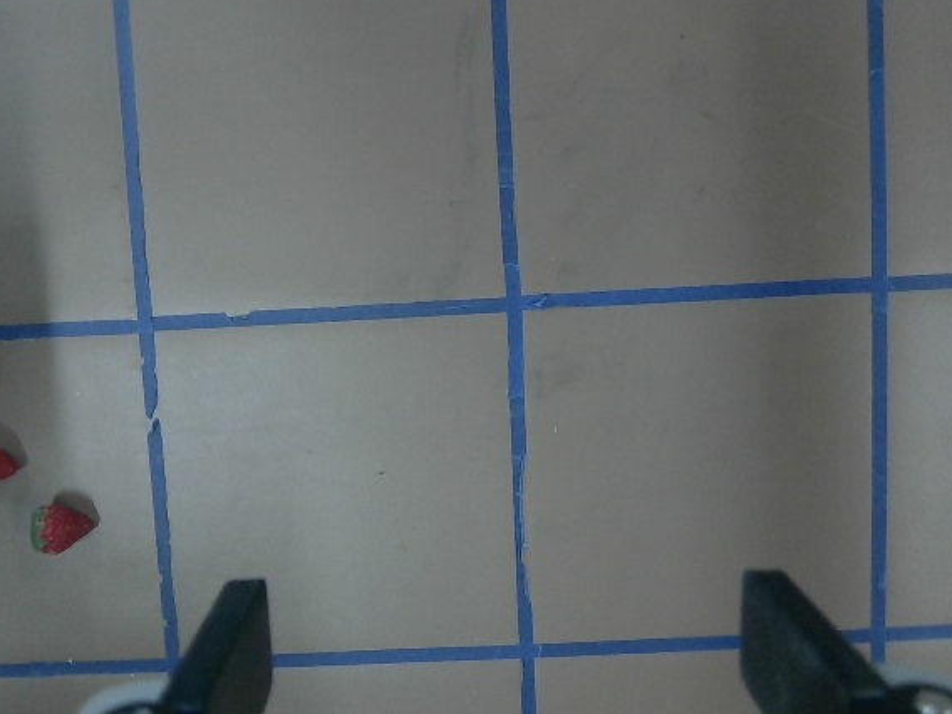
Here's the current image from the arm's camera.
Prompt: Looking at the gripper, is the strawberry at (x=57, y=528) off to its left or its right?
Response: left

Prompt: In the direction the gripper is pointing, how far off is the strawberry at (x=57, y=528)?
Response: roughly 33.4 cm

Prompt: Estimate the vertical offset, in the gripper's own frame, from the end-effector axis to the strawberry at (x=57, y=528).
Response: down by 11.8 cm

